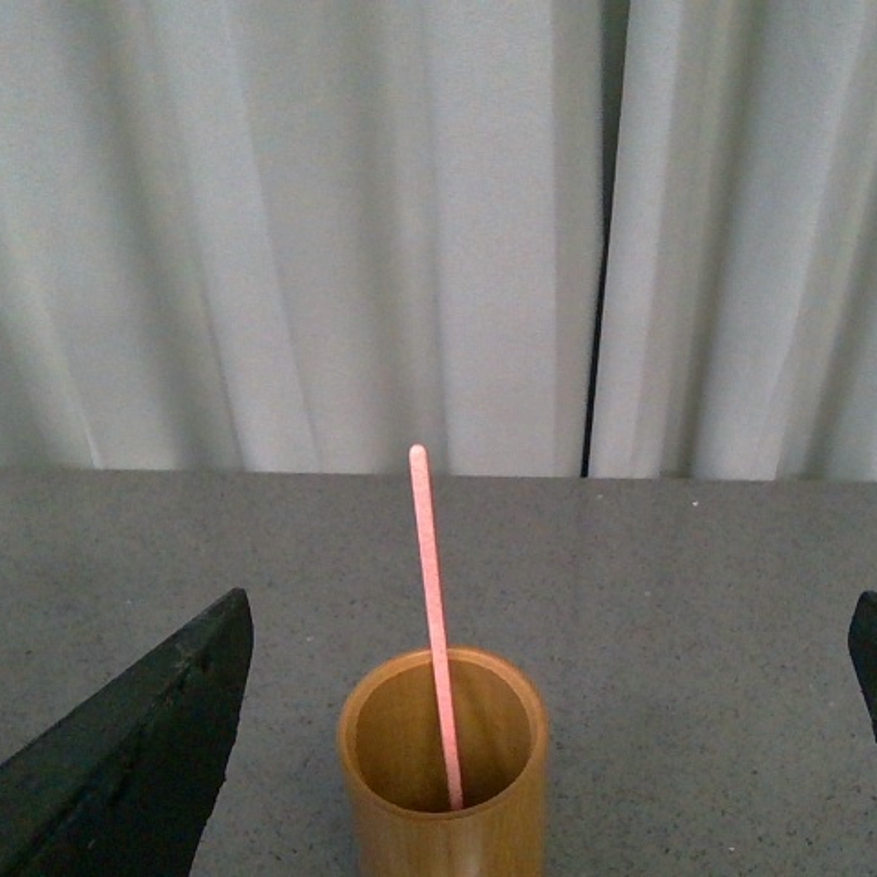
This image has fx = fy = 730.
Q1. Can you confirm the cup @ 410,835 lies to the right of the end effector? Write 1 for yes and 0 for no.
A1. 0

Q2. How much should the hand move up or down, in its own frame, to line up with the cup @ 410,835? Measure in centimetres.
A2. 17.2 cm down

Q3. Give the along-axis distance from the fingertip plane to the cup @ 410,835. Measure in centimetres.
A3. Roughly 7.3 cm

